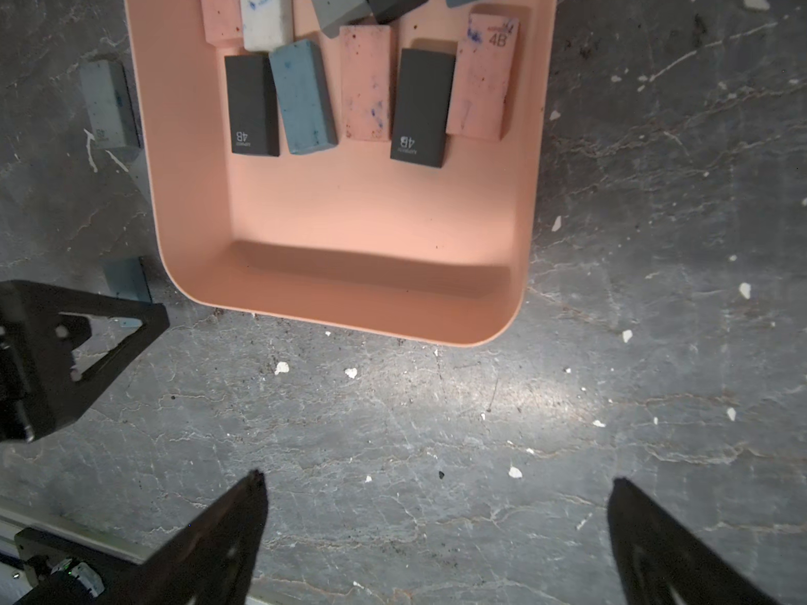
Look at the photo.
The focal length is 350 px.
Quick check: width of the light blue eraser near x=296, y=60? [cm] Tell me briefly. Around 2.7 centimeters, I'd say.
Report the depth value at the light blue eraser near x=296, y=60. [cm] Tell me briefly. About 17.2 centimeters from the camera.
